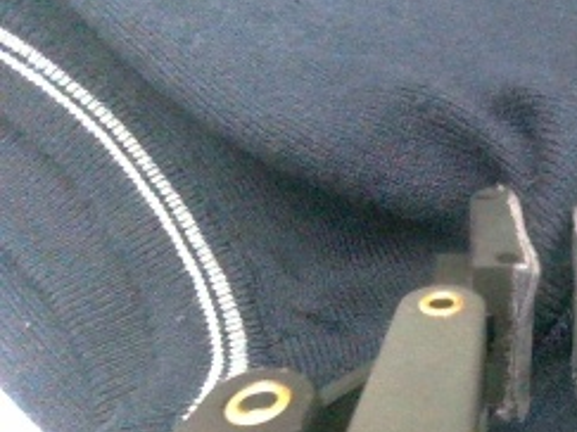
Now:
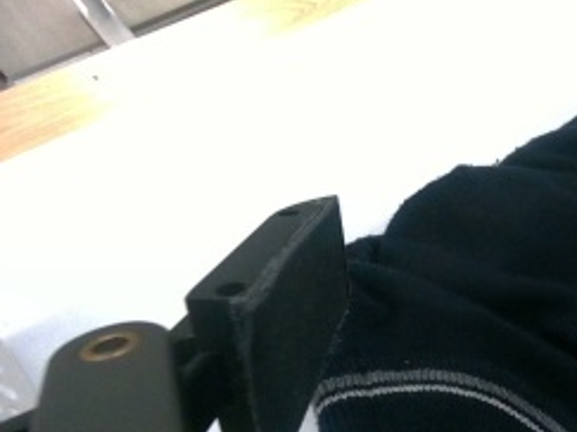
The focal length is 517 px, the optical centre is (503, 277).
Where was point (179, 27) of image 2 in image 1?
out of view
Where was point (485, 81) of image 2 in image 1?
out of view
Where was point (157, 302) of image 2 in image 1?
out of view
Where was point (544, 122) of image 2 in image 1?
out of view
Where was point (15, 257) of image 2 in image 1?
out of view
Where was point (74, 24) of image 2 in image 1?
out of view
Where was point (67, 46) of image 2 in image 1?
out of view
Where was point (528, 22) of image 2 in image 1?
out of view
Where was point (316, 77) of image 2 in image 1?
out of view
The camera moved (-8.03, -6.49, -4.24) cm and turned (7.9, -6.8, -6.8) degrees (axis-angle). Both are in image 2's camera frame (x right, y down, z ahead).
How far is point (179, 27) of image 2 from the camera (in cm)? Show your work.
Same point in image 1: out of view, so can't triangulate
Depth by eye ≈ 38.1 cm
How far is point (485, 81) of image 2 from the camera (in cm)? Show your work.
Same point in image 1: out of view, so can't triangulate
Depth by eye ≈ 33.2 cm
